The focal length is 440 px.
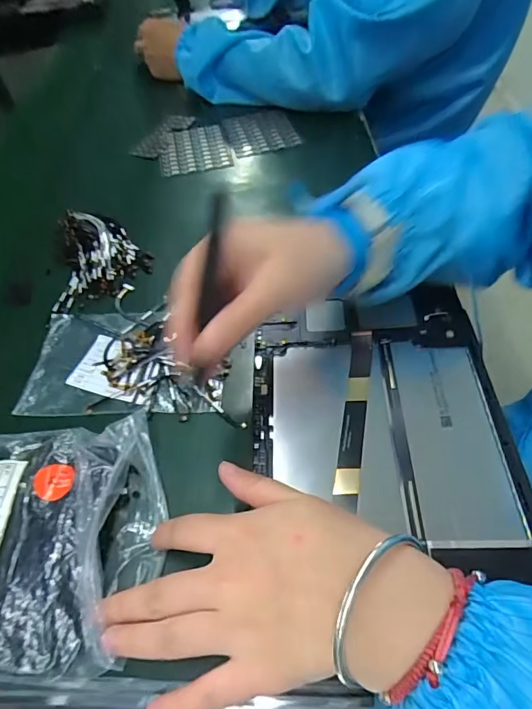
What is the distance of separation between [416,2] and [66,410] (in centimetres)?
52.3

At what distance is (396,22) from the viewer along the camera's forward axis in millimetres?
473

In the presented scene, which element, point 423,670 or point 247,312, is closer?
point 423,670

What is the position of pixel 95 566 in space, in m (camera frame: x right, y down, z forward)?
(-0.094, 0.117, 0.244)

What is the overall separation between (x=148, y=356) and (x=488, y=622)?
10.68 inches

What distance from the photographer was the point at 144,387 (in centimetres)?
33.3

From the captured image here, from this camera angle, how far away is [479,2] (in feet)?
1.642

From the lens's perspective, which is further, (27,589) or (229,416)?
(229,416)

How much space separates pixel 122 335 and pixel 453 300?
258 millimetres

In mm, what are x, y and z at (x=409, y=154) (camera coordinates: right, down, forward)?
(87, -122, 270)

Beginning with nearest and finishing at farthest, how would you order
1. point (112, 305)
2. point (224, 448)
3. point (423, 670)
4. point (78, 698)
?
point (423, 670) < point (78, 698) < point (224, 448) < point (112, 305)

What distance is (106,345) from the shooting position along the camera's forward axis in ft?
1.187

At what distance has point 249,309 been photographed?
21.9 cm

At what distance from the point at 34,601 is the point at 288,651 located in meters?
0.151

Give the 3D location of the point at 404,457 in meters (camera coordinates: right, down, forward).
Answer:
(0.078, 0.058, 0.250)

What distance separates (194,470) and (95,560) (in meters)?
0.081

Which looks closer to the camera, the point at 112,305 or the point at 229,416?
the point at 229,416

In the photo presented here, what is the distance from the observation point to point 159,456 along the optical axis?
1.011 ft

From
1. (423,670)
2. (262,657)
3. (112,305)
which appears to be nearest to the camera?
(423,670)

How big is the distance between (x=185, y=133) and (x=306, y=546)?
53.9 cm

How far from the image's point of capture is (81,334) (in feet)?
1.216

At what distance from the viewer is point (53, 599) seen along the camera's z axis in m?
0.243

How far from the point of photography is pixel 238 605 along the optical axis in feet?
0.622
